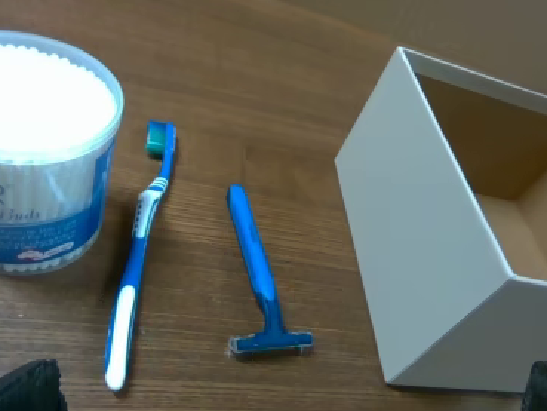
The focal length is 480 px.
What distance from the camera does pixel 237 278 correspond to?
27.2 centimetres

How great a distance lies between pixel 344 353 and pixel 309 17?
0.416 metres

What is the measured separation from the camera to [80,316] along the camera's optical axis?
0.229 m

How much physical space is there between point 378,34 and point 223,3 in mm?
198

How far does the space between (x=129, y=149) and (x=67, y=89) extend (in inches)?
3.90

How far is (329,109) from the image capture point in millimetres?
430

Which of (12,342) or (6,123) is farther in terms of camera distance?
(12,342)

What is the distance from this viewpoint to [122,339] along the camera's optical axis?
22.0cm

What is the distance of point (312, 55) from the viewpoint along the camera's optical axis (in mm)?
489

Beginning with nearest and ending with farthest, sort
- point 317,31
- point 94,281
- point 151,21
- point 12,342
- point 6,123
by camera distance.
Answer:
point 6,123
point 12,342
point 94,281
point 151,21
point 317,31

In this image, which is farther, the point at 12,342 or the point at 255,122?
the point at 255,122

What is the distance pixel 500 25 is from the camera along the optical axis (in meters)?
0.588

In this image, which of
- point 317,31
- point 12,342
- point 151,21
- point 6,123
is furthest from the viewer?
point 317,31

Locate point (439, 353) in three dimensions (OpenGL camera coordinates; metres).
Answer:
(0.082, -0.073, -0.230)

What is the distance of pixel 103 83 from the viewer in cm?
22.8

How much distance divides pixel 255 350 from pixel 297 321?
0.035 metres

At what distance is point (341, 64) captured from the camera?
1.632 ft

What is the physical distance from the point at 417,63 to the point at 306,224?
0.428 feet

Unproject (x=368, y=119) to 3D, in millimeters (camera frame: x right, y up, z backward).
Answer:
(67, 60, -334)

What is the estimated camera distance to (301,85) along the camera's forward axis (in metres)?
0.442

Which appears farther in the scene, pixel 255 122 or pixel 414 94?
pixel 255 122

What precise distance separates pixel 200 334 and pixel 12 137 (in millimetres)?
123

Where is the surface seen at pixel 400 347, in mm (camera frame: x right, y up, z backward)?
(67, -74, -247)
